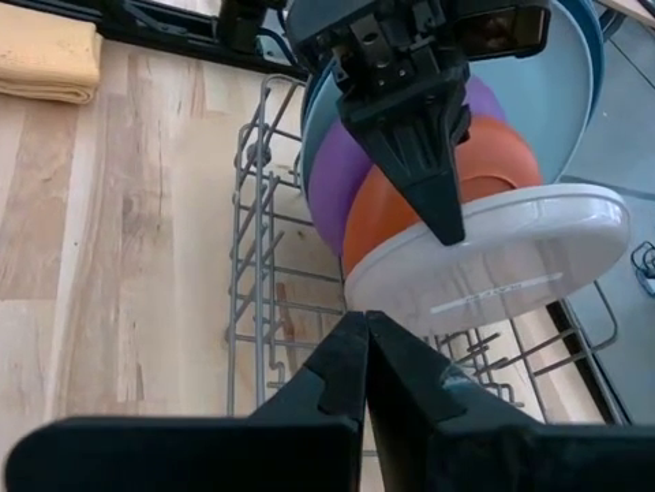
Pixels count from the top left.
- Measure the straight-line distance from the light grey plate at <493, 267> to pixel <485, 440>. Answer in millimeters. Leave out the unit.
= 224
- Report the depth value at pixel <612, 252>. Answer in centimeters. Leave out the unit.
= 25.9
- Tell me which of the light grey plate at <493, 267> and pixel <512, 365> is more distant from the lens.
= pixel <512, 365>
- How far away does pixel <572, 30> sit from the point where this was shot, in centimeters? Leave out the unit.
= 34.0
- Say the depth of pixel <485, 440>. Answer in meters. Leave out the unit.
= 0.043
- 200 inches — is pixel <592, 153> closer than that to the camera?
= yes
